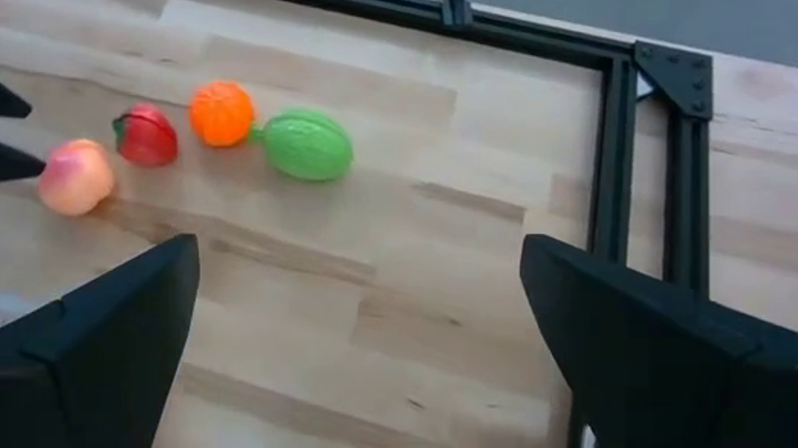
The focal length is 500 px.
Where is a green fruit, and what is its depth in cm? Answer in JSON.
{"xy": [308, 144], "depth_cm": 36.4}
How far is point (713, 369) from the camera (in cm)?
6.3
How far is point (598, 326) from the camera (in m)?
0.083
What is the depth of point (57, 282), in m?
0.369
